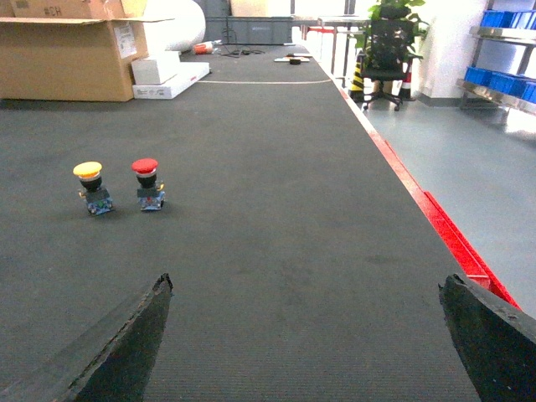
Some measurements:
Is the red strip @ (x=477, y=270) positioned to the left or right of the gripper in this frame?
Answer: Right
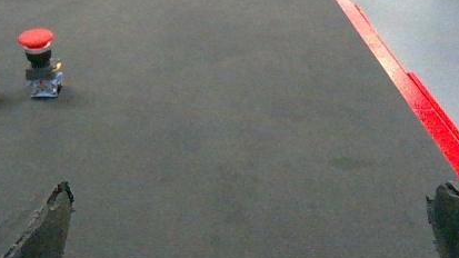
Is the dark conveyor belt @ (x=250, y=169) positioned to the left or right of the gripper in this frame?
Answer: Right
